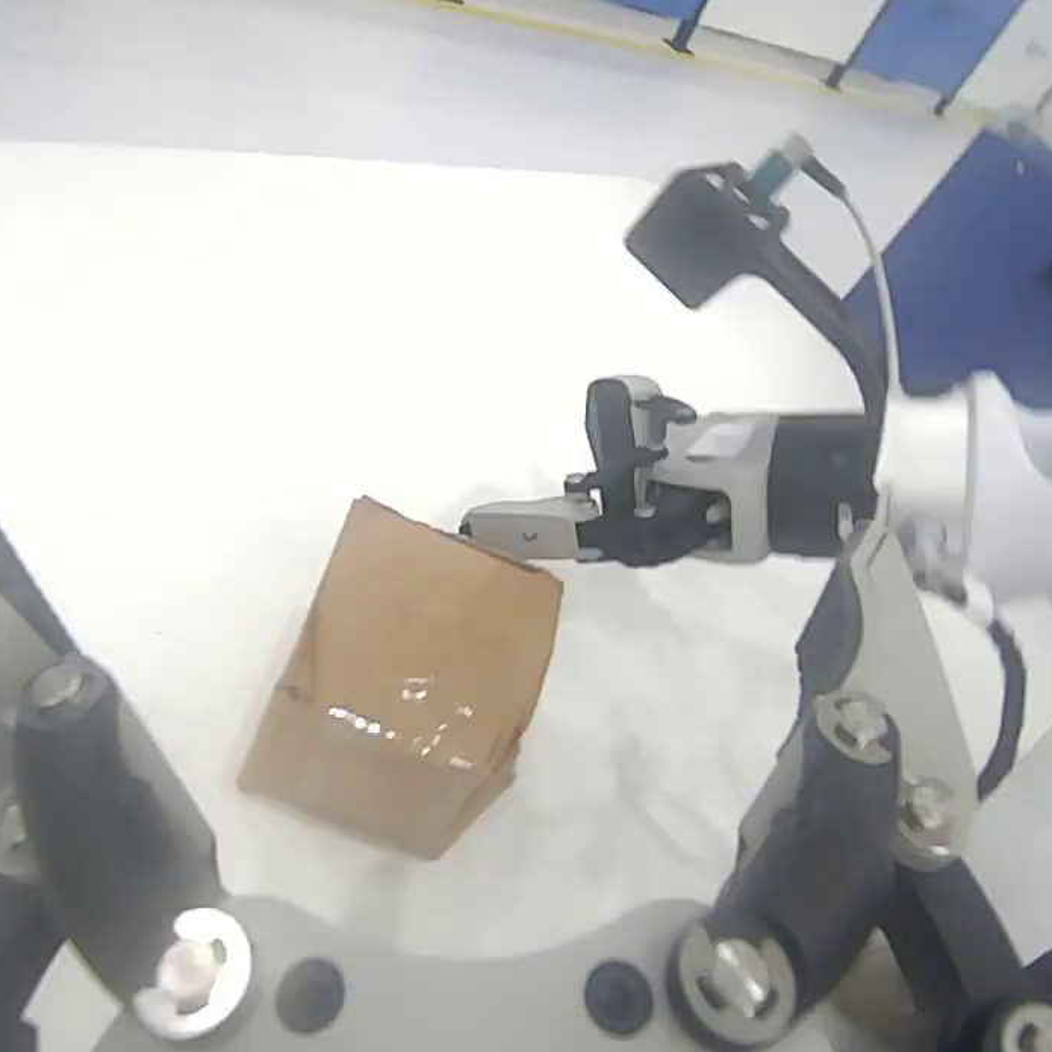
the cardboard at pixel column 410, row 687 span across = 2.9 inches.
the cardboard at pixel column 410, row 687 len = 4.3 inches.
